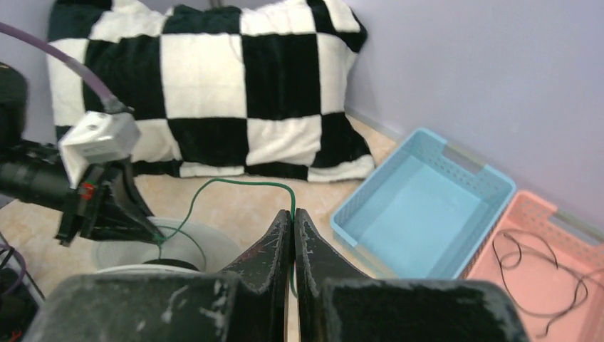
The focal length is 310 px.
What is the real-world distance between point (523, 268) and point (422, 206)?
20.1 centimetres

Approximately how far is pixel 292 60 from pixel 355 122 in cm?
25.1

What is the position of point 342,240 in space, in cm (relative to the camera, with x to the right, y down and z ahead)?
(7.0, 11.8, 54.1)

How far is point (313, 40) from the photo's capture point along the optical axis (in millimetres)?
582

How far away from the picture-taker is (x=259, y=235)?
0.604 meters

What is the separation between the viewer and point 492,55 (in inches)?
19.51

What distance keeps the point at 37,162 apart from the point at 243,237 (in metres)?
0.369

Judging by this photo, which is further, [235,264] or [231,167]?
[231,167]

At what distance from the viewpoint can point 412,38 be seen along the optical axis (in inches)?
22.37

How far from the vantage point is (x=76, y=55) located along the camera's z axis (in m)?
0.556

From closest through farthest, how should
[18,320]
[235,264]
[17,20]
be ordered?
1. [235,264]
2. [18,320]
3. [17,20]

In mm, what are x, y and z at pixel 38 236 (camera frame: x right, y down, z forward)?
(-535, 129, 616)

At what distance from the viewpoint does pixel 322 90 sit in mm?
597

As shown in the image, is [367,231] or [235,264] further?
[367,231]

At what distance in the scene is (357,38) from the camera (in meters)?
0.625

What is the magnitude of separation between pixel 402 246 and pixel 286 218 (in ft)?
1.662

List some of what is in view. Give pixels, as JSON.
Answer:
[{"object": "thin dark-green flexible cable", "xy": [242, 182]}]

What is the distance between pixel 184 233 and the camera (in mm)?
377
